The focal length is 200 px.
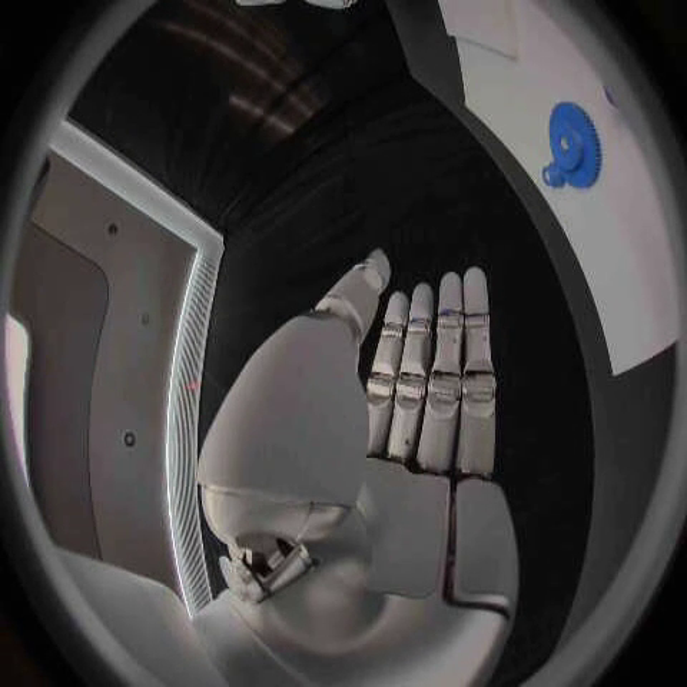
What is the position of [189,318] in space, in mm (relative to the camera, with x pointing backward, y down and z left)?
(-1291, -177, 1288)

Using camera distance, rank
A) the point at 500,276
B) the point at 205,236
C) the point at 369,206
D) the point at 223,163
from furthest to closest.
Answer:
1. the point at 205,236
2. the point at 223,163
3. the point at 369,206
4. the point at 500,276

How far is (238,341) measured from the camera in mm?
1125

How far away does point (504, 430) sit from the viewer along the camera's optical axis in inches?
15.01

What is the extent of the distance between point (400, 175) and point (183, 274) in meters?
1.68

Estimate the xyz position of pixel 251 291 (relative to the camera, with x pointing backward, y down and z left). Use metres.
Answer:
(-1.136, -0.276, 0.604)

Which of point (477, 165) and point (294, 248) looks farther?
point (294, 248)

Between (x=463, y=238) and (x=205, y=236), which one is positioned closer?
(x=463, y=238)

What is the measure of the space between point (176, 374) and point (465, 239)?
6.338ft

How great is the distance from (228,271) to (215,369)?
64.8 centimetres

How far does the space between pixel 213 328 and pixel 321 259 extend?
1080 millimetres

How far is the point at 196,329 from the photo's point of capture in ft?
4.39

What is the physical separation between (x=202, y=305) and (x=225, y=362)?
1.896ft

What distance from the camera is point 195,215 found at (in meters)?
1.28

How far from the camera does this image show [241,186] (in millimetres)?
1208

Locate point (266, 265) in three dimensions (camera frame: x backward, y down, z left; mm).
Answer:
(-1093, -391, 483)

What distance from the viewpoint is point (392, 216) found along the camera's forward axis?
0.73 meters

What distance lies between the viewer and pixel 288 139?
38.55 inches

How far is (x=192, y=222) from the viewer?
4.166ft

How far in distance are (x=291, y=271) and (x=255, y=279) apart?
335 mm

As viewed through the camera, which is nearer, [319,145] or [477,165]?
[477,165]

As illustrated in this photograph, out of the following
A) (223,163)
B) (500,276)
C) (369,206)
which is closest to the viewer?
(500,276)

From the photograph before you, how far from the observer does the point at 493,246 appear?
1.705 feet
